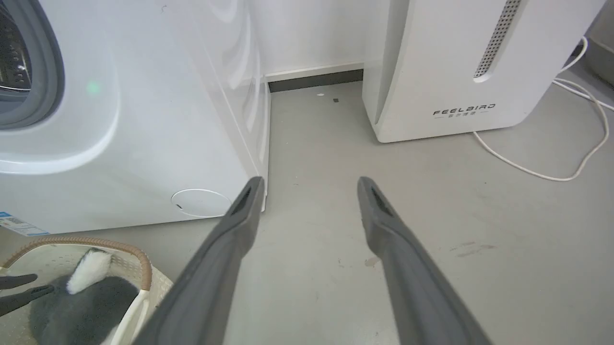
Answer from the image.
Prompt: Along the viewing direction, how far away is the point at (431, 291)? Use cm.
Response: Close to 6.5 centimetres.

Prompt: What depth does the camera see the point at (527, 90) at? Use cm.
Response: The depth is 50.0 centimetres.

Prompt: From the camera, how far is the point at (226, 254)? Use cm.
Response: Estimated at 7.3 centimetres.

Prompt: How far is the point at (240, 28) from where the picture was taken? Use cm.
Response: About 51.6 centimetres from the camera.

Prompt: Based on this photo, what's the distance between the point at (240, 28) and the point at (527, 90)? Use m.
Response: It's about 0.647 metres.

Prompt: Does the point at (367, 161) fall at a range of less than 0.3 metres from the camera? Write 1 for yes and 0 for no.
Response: 0

